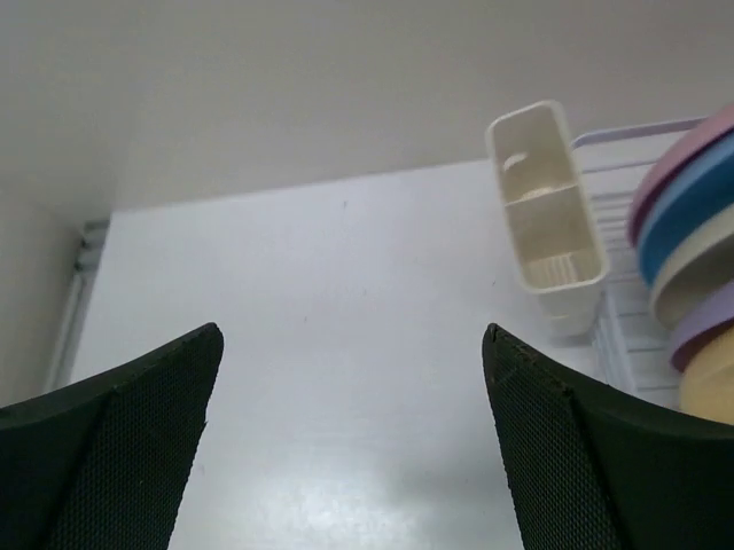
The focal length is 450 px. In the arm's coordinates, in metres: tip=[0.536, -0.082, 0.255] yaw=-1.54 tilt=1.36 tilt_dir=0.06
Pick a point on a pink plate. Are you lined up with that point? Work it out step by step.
Pink plate: pixel (673, 155)
Going straight down, the gripper lands at: (404, 433)
Offset right in the picture ≈ 0.172 m
Offset up in the picture ≈ 0.131 m
Picture right, in the arm's axes = (cos(yaw), sin(yaw)) = (cos(-1.54), sin(-1.54)) = (0.031, -1.000)
Picture up, in the arm's axes = (-sin(yaw), cos(yaw)) = (1.000, 0.031)
Move = offset right × picture right + offset up × picture up = 0.172 × (0.031, -1.000) + 0.131 × (1.000, 0.031) = (0.136, -0.168) m
Goal = tip + move = (0.536, -0.082) + (0.136, -0.168) = (0.672, -0.250) m
Distance to move = √(0.136² + (-0.168)²) = 0.216 m
Lined up (within 0.02 m)? 0.216 ≥ 0.02, so no
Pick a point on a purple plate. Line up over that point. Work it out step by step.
Purple plate: pixel (712, 317)
Going straight down, the gripper lands at: (404, 433)
Offset right in the picture ≈ 0.167 m
Offset up in the picture ≈ 0.033 m
Picture right, in the arm's axes = (cos(yaw), sin(yaw)) = (cos(-1.54), sin(-1.54)) = (0.031, -1.000)
Picture up, in the arm's axes = (-sin(yaw), cos(yaw)) = (1.000, 0.031)
Move = offset right × picture right + offset up × picture up = 0.167 × (0.031, -1.000) + 0.033 × (1.000, 0.031) = (0.038, -0.166) m
Goal = tip + move = (0.536, -0.082) + (0.038, -0.166) = (0.574, -0.248) m
Distance to move = √(0.038² + (-0.166)²) = 0.170 m
Lined up before moving (within 0.02 m)? 0.170 ≥ 0.02, so no
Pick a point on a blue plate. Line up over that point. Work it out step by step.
Blue plate: pixel (702, 189)
Going straight down, the gripper lands at: (404, 433)
Offset right in the picture ≈ 0.179 m
Offset up in the picture ≈ 0.105 m
Picture right, in the arm's axes = (cos(yaw), sin(yaw)) = (cos(-1.54), sin(-1.54)) = (0.031, -1.000)
Picture up, in the arm's axes = (-sin(yaw), cos(yaw)) = (1.000, 0.031)
Move = offset right × picture right + offset up × picture up = 0.179 × (0.031, -1.000) + 0.105 × (1.000, 0.031) = (0.111, -0.176) m
Goal = tip + move = (0.536, -0.082) + (0.111, -0.176) = (0.647, -0.258) m
Distance to move = √(0.111² + (-0.176)²) = 0.208 m
Lined up before moving (within 0.02 m)? 0.208 ≥ 0.02, so no
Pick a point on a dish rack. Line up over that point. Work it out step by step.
Dish rack: pixel (627, 338)
Going straight down, the gripper lands at: (404, 433)
Offset right in the picture ≈ 0.178 m
Offset up in the picture ≈ 0.067 m
Picture right, in the arm's axes = (cos(yaw), sin(yaw)) = (cos(-1.54), sin(-1.54)) = (0.031, -1.000)
Picture up, in the arm's axes = (-sin(yaw), cos(yaw)) = (1.000, 0.031)
Move = offset right × picture right + offset up × picture up = 0.178 × (0.031, -1.000) + 0.067 × (1.000, 0.031) = (0.073, -0.176) m
Goal = tip + move = (0.536, -0.082) + (0.073, -0.176) = (0.609, -0.258) m
Distance to move = √(0.073² + (-0.176)²) = 0.191 m
Lined up before moving (within 0.02 m)? 0.191 ≥ 0.02, so no
